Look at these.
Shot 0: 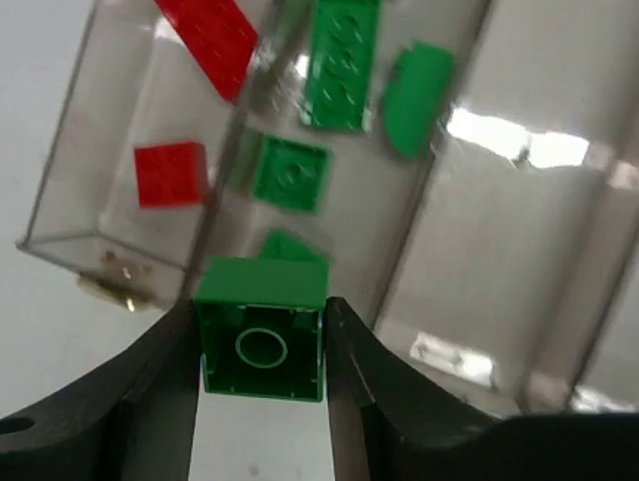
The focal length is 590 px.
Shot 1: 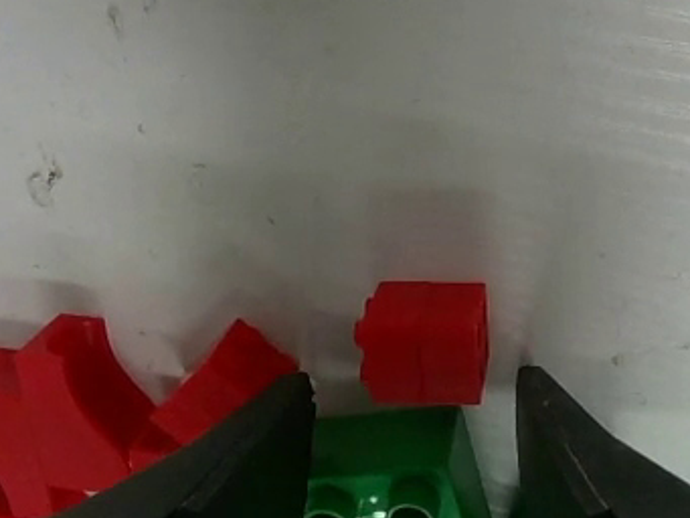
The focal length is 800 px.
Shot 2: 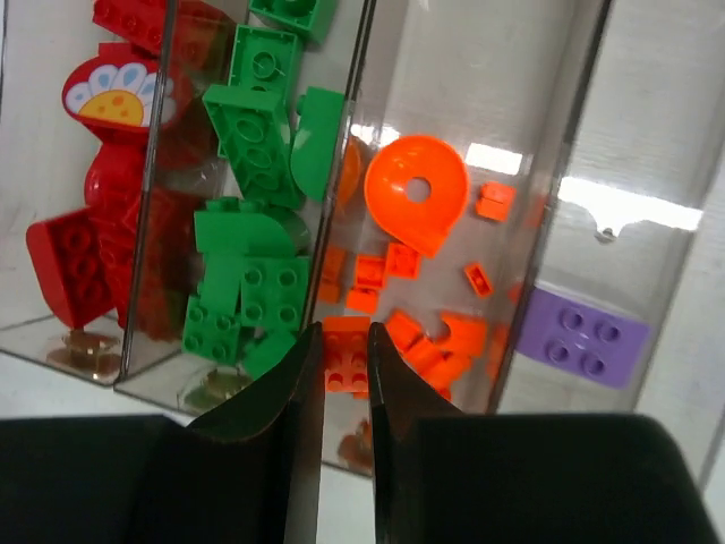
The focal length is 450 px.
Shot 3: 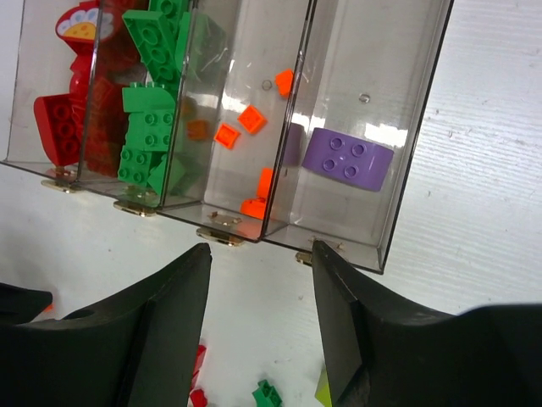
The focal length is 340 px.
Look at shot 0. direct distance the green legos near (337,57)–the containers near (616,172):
14.0 cm.
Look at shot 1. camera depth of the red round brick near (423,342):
13.1 cm.
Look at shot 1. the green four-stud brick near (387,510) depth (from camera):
13.8 cm.
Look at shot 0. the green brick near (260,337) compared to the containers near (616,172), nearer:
The green brick.
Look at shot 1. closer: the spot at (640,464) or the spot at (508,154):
The spot at (640,464).
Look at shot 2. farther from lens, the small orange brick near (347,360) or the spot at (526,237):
The spot at (526,237).
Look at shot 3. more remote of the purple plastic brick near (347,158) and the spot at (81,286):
The spot at (81,286).
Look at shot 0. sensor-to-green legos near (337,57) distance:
27.8 cm.
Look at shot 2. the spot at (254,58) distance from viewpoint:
21.5 cm.
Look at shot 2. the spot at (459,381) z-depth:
22.7 cm.
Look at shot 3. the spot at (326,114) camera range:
26.0 cm.
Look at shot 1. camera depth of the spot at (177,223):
15.1 cm.
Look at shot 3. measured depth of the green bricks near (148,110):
26.3 cm.
